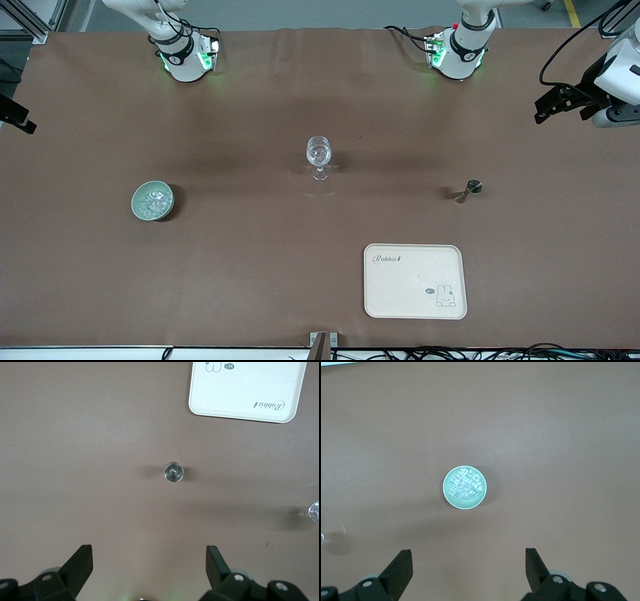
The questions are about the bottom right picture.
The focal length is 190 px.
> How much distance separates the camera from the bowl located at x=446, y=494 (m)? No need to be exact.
About 0.60 m.
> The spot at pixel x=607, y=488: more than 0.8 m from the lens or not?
No
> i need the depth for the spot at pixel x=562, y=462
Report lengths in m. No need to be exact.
0.64 m, roughly.
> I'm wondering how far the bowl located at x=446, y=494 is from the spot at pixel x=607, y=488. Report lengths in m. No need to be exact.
Roughly 0.53 m in a straight line.
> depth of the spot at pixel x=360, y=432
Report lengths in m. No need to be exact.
It's roughly 0.63 m from the lens.
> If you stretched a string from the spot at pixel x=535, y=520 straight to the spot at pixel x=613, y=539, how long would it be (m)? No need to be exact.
Around 0.28 m.
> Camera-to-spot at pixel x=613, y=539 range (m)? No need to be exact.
The camera is 0.66 m from the spot at pixel x=613, y=539.
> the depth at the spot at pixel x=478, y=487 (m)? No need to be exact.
Around 0.61 m.
